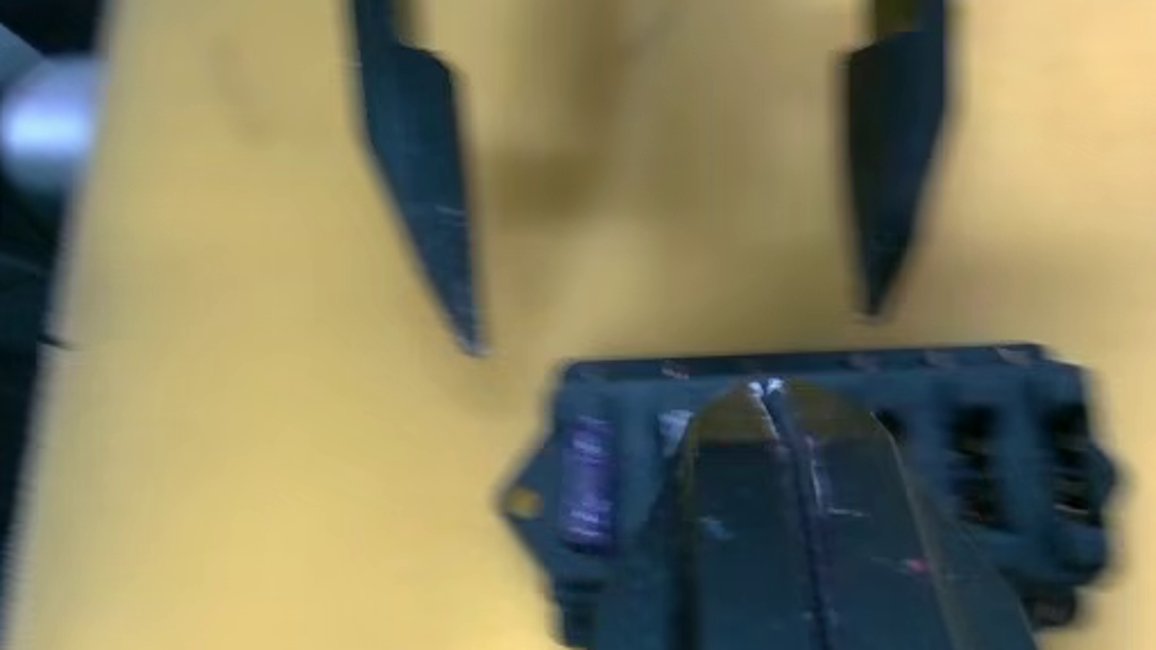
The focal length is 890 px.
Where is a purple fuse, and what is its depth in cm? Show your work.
Pixel: (585, 476)
Endpoints: (587, 417), (587, 551)
Apparent size = 551 - 417 = 134 px
True size ≈ 2.1 cm
Depth = focal length * true size / apparent size = 890 * 2.1 / 134 = 13.9 cm
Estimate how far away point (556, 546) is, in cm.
14.1
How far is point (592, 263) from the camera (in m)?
0.177
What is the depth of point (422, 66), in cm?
14.5
